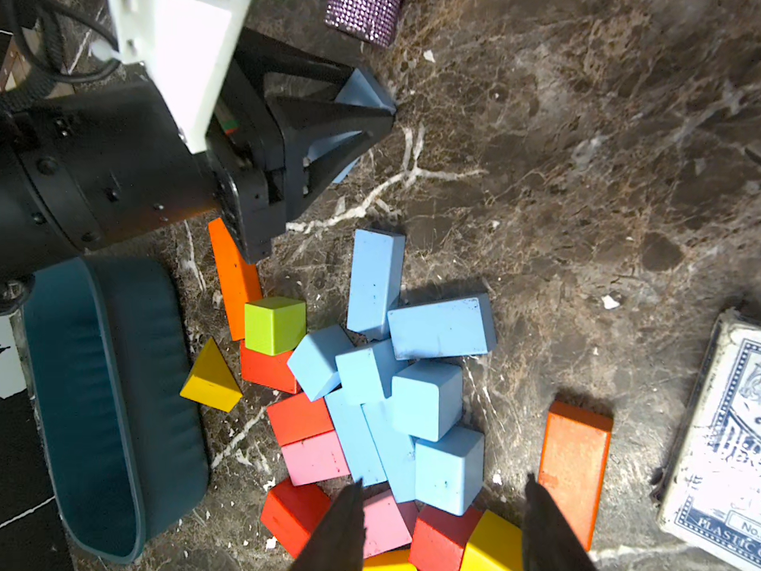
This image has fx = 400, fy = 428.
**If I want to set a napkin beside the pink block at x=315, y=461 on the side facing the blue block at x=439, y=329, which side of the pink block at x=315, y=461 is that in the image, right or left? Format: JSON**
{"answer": "right"}

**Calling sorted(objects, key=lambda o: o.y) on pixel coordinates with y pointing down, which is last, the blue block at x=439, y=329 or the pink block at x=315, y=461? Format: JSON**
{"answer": "the pink block"}

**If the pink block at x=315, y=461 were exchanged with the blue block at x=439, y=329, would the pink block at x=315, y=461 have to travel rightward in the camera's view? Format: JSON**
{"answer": "yes"}

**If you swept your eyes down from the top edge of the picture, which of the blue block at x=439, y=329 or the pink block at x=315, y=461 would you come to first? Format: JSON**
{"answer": "the blue block"}

